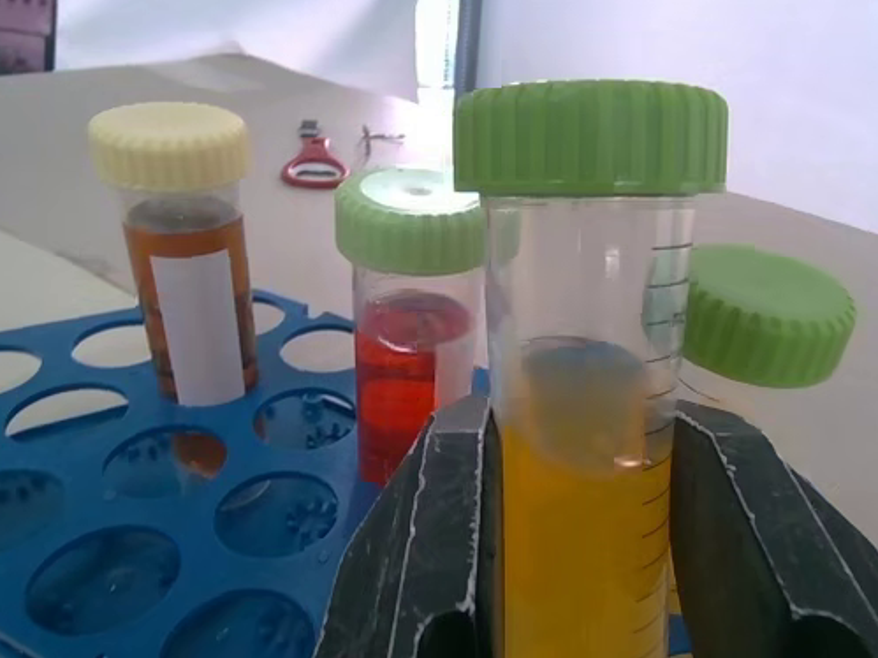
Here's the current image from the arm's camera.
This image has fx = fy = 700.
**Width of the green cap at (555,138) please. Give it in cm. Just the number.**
1.1

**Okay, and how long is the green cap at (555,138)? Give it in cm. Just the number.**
3.1

